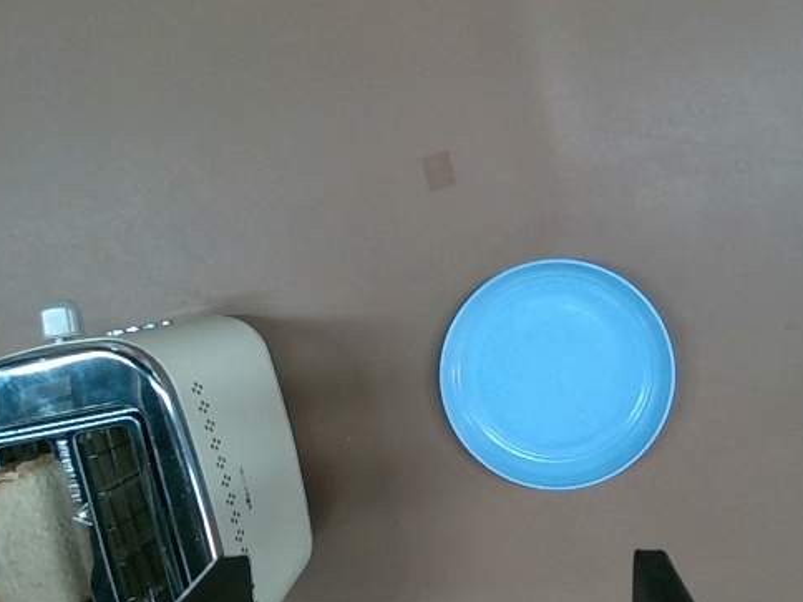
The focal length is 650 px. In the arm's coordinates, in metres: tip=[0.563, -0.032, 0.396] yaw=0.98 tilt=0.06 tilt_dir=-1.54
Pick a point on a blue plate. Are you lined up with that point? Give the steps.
Blue plate: at (558, 354)
Where the gripper would land: (497, 340)
Gap right in the image ≈ 0.052 m
Gap up in the image ≈ -0.013 m
Image right, in the arm's axes = (cos(yaw), sin(yaw)) = (cos(0.98), sin(0.98)) = (0.557, 0.830)
Image up, in the arm's axes = (-sin(yaw), cos(yaw)) = (-0.830, 0.557)
Move = gap right × image right + gap up × image up = 0.052 × (0.557, 0.830) + (-0.013) × (-0.830, 0.557) = (0.040, 0.036) m
New position = tip + move = (0.563, -0.032) + (0.040, 0.036) = (0.603, 0.004) m
Length of the move = √(0.040² + 0.036²) = 0.054 m
Lined up (within 0.02 m)? 0.054 ≥ 0.02, so no
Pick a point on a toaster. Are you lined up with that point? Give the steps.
Toaster: at (163, 423)
Where the gripper would land: (497, 340)
Gap right in the image ≈ -0.202 m
Gap up in the image ≈ -0.024 m
Image right, in the arm's axes = (cos(yaw), sin(yaw)) = (cos(0.98), sin(0.98)) = (0.557, 0.830)
Image up, in the arm's axes = (-sin(yaw), cos(yaw)) = (-0.830, 0.557)
Move = gap right × image right + gap up × image up = -0.202 × (0.557, 0.830) + (-0.024) × (-0.830, 0.557) = (-0.093, -0.181) m
New position = tip + move = (0.563, -0.032) + (-0.093, -0.181) = (0.470, -0.213) m
Length of the move = √((-0.093)² + (-0.181)²) = 0.203 m
Lined up (within 0.02 m)? 0.203 ≥ 0.02, so no
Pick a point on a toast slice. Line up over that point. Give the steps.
Toast slice: at (20, 548)
Where the gripper would land: (497, 340)
Gap right in the image ≈ -0.284 m
Gap up in the image ≈ -0.095 m
Image right, in the arm's axes = (cos(yaw), sin(yaw)) = (cos(0.98), sin(0.98)) = (0.557, 0.830)
Image up, in the arm's axes = (-sin(yaw), cos(yaw)) = (-0.830, 0.557)
Move = gap right × image right + gap up × image up = -0.284 × (0.557, 0.830) + (-0.095) × (-0.830, 0.557) = (-0.079, -0.289) m
New position = tip + move = (0.563, -0.032) + (-0.079, -0.289) = (0.484, -0.321) m
Length of the move = √((-0.079)² + (-0.289)²) = 0.300 m
Lined up to begin with (within 0.02 m)? 0.300 ≥ 0.02, so no
